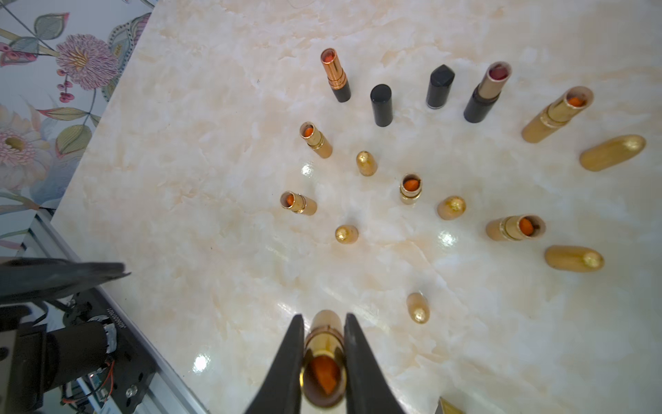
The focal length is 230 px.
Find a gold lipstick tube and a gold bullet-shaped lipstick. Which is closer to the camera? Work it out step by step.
Gold lipstick tube: pixel (555, 117), depth ≈ 17.7 cm
Gold bullet-shaped lipstick: pixel (311, 134), depth ≈ 22.7 cm
Comparison: 17.7 < 22.7
Closer: gold lipstick tube
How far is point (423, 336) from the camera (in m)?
0.218
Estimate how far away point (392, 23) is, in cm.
28.3
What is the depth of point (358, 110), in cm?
27.8
